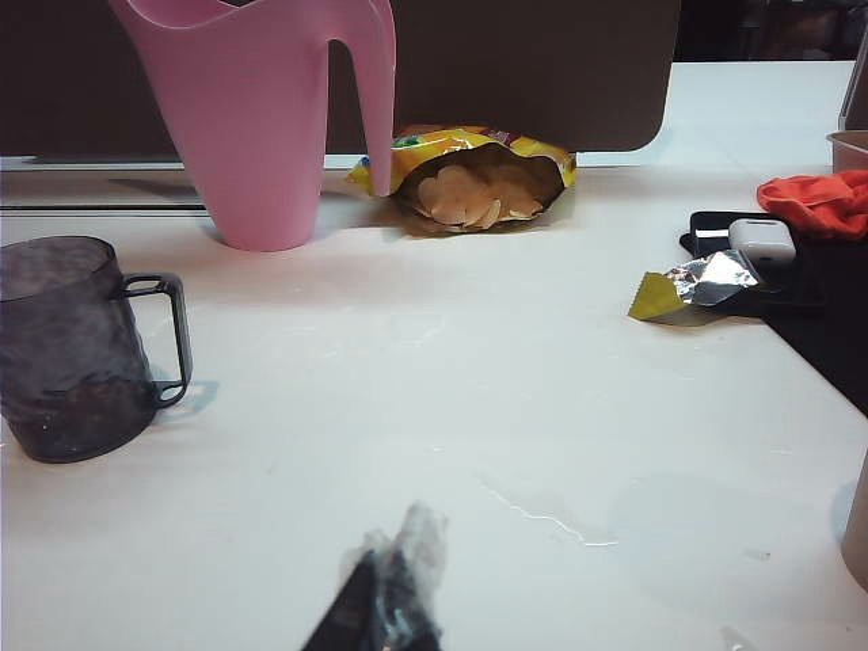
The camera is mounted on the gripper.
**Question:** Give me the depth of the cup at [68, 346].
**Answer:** About 29.6 cm.

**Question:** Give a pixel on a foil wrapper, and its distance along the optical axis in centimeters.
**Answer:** [685, 288], 41.5 cm

